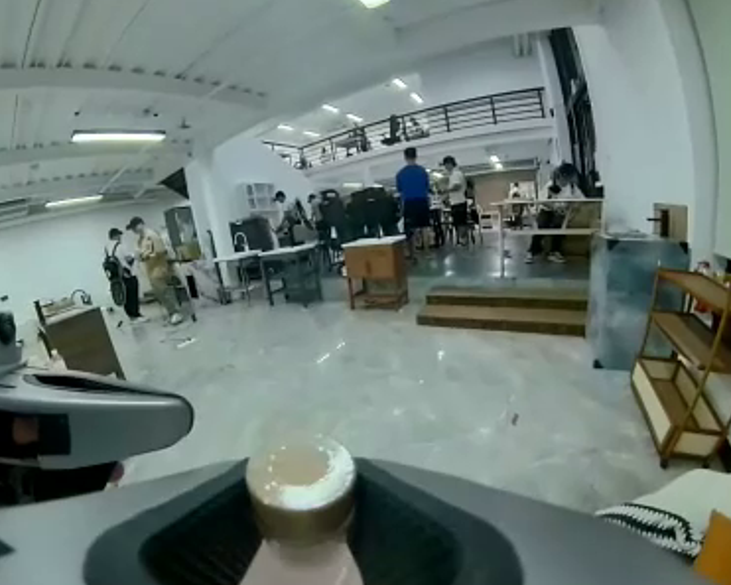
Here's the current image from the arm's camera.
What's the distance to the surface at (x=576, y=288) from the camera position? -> 2.51 m
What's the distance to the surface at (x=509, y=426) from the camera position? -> 1.32 m
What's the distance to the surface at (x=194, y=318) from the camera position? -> 3.67 m
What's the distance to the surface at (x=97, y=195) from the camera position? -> 4.02 m
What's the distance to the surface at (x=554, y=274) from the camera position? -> 2.86 m
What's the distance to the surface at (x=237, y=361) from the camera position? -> 2.29 m
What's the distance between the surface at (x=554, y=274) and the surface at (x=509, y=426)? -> 2.12 m
